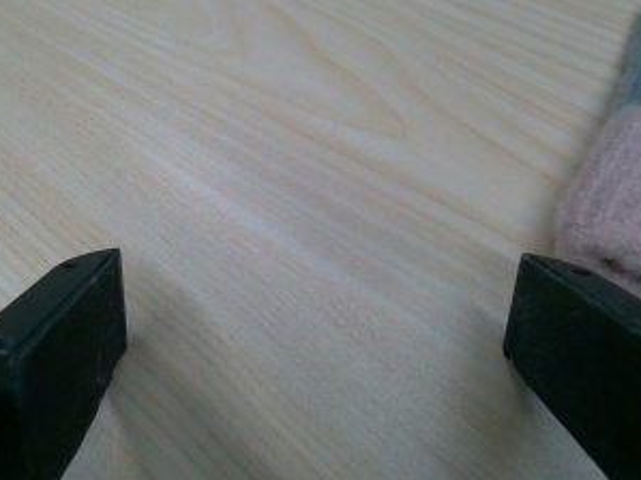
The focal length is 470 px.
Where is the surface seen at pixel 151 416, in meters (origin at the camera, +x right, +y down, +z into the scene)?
(-0.035, 0.036, 0.091)

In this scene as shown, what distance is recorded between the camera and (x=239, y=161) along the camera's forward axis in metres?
0.12

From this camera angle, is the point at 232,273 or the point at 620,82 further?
the point at 620,82

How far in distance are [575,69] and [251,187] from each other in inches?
4.21

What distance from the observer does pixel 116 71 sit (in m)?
0.14

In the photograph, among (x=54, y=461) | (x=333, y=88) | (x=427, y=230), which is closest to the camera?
(x=54, y=461)

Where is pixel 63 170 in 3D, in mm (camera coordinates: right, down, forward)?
(-69, -19, 117)

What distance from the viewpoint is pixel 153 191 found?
117mm

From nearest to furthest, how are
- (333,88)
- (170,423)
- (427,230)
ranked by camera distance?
(170,423) < (427,230) < (333,88)

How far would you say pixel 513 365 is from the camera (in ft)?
0.34

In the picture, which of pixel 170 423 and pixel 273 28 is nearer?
pixel 170 423

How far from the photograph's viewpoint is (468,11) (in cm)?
16.0

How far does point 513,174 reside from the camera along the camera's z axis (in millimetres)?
130

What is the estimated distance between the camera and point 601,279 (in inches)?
3.22

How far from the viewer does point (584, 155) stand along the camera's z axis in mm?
135

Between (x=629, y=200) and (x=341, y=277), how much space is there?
63mm

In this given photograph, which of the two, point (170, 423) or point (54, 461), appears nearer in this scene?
point (54, 461)

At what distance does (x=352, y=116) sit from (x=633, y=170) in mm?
67

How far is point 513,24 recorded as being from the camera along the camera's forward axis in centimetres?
15.8

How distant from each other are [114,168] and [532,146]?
0.11 m

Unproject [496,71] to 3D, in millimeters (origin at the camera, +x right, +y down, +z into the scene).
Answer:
(53, -51, 148)

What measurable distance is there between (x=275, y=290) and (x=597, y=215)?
0.234 ft

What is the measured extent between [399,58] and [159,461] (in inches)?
5.06
